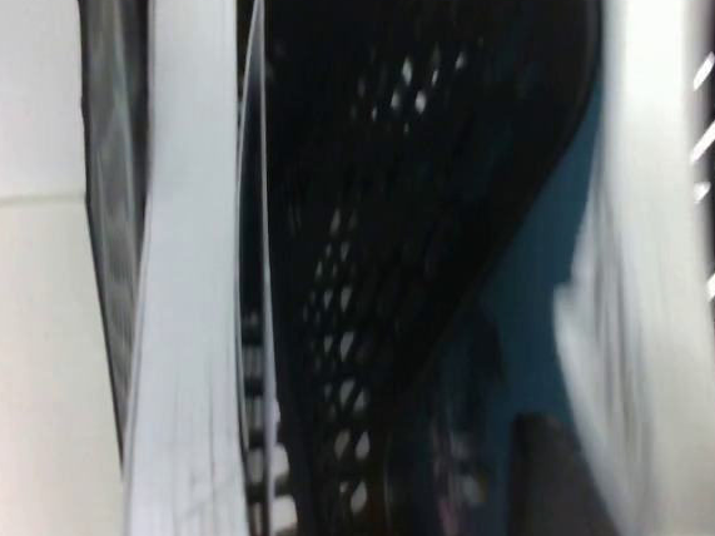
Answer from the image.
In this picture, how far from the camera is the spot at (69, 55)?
About 16.4in from the camera.
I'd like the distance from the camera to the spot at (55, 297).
I'd say 15.1in.
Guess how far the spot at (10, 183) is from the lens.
It's 15.3in away.
